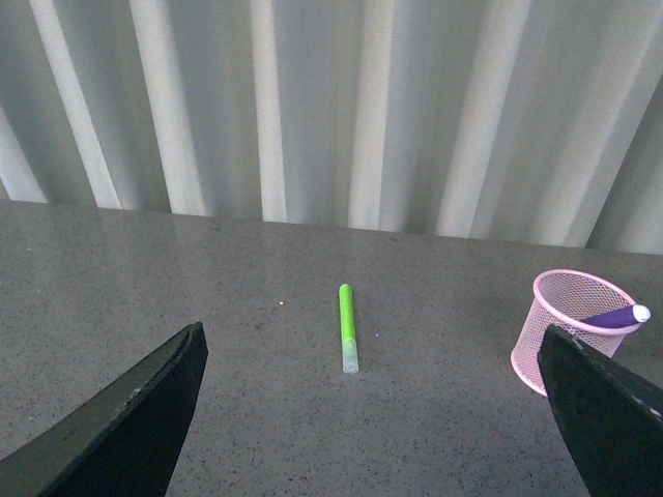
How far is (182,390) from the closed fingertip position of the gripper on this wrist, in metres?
0.04

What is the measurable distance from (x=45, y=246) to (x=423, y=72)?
591 mm

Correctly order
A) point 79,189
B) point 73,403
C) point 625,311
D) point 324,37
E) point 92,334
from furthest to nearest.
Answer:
1. point 79,189
2. point 324,37
3. point 92,334
4. point 73,403
5. point 625,311

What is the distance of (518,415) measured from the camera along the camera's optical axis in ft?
1.26

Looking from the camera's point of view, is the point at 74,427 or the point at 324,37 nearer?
the point at 74,427

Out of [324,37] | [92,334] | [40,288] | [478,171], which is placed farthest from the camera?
[478,171]

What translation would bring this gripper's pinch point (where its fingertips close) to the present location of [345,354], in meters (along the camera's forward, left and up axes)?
(0.328, -0.006, -0.083)

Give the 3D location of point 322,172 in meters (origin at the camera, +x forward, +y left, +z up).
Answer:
(0.672, 0.014, 0.133)

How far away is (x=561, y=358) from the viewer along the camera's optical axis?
9.1 centimetres

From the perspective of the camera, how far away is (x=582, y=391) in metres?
0.08

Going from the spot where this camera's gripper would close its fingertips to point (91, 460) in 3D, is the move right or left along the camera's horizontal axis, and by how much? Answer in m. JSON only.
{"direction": "left", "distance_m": 0.044}

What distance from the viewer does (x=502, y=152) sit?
59.8 cm

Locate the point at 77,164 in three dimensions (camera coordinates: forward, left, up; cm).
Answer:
(69.4, 43.1, 15.3)

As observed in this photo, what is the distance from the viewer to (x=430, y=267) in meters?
0.60

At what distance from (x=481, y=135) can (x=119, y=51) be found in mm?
536

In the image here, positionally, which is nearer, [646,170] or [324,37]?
[324,37]

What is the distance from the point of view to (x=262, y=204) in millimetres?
689

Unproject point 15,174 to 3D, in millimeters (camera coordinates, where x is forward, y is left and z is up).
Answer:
(692, 535, 136)

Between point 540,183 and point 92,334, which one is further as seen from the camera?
point 540,183

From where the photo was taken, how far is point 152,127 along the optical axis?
65.1 cm

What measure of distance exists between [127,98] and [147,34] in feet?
0.42

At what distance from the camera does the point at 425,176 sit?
651 mm

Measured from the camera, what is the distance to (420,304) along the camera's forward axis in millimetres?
519

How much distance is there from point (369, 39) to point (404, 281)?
0.32 m

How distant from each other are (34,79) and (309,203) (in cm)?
45.7

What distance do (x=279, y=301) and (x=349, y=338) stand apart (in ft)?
0.36

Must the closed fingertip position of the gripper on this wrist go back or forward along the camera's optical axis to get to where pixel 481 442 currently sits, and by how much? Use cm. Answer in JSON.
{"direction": "forward", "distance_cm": 25.6}
